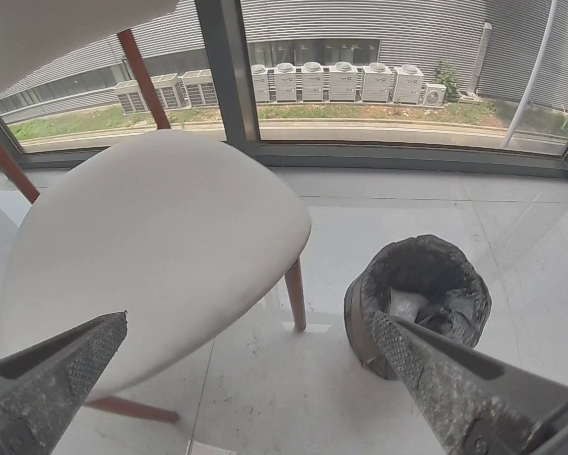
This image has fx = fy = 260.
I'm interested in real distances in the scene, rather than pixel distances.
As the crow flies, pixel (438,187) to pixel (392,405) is 28 inches.
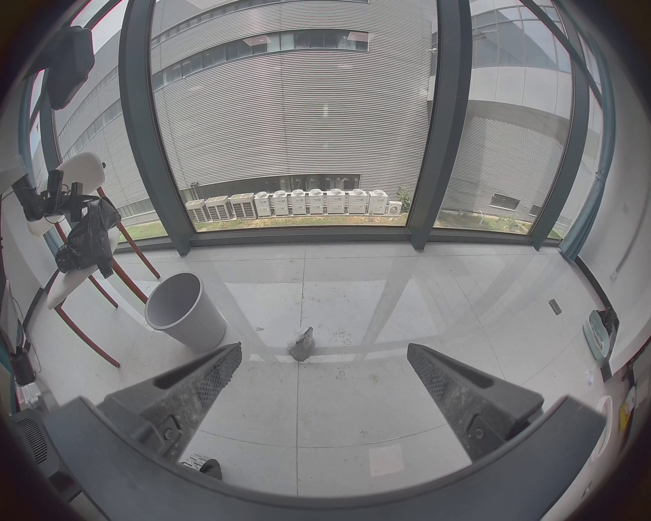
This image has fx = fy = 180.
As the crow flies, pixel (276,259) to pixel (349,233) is 17 inches.
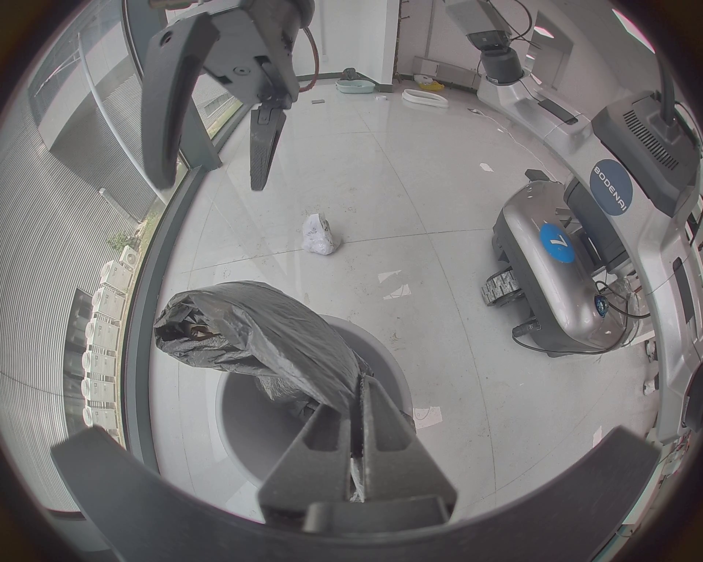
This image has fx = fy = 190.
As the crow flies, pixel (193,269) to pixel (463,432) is 36 inches.
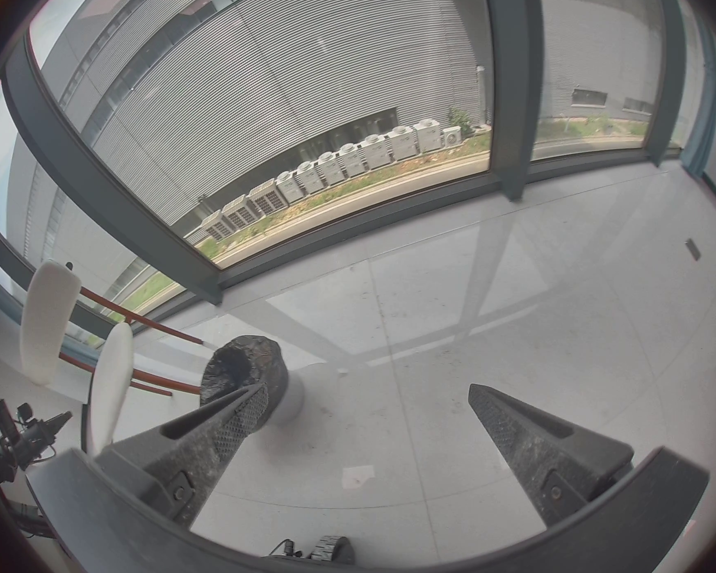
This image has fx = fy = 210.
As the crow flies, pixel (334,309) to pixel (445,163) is 28 inches.
